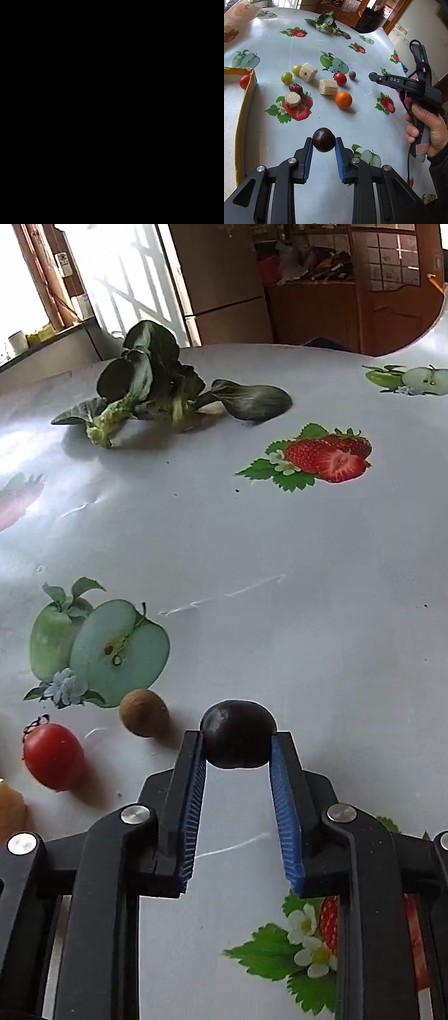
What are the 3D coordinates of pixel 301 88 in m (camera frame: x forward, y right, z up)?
(0.199, -0.067, 0.047)

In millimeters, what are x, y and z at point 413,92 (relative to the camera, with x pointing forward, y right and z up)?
(152, 140, 35)

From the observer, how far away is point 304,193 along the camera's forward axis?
12.6cm

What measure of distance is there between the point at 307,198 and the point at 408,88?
0.253 m

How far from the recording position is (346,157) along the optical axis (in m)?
0.081

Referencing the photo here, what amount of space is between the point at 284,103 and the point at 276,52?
0.511 ft

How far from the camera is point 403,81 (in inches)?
6.42

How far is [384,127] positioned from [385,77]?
12.1 cm

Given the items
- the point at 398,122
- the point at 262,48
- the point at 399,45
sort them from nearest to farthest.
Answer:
1. the point at 262,48
2. the point at 398,122
3. the point at 399,45

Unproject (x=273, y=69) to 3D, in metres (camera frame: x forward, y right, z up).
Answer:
(0.203, -0.143, 0.101)

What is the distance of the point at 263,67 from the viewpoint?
7.62 inches

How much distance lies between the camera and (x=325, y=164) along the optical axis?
16.3 cm

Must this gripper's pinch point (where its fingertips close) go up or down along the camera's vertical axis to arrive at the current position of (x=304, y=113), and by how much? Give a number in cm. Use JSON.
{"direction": "up", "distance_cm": 3.3}

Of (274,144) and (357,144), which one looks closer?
(274,144)

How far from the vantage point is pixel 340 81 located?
9.83 inches

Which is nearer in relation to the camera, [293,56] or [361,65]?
[293,56]

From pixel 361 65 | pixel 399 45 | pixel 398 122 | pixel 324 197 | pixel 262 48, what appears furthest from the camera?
pixel 399 45

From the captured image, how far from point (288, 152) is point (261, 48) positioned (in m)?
0.273

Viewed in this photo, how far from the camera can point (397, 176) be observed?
5.6 centimetres

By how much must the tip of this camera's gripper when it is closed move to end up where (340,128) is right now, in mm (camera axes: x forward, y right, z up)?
(77, 24, 4)

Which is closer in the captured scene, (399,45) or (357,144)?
(357,144)

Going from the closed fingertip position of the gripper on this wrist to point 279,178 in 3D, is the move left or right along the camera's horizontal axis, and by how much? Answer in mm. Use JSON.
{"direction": "left", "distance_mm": 20}

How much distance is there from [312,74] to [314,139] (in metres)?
0.158

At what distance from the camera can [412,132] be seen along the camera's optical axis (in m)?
0.167

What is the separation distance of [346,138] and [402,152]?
0.587ft

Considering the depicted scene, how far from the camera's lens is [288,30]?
0.248 metres

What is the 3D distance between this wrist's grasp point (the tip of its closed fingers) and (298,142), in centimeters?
6.2
